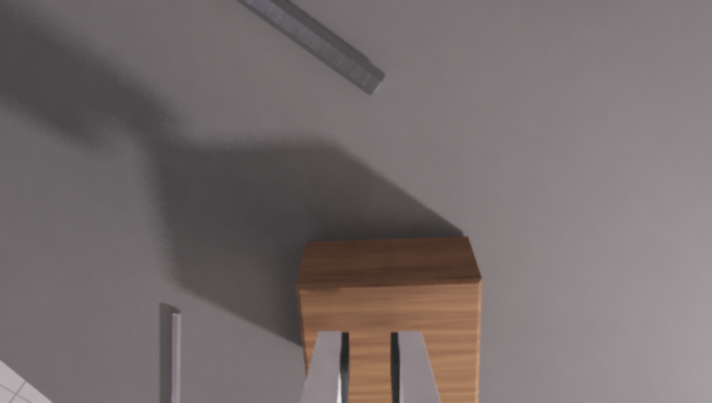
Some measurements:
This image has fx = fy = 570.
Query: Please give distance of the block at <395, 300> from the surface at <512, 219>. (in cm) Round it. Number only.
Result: 5
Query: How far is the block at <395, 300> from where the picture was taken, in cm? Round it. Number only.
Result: 17
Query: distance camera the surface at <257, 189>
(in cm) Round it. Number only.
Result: 19
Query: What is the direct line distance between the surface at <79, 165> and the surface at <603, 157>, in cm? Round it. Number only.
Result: 17
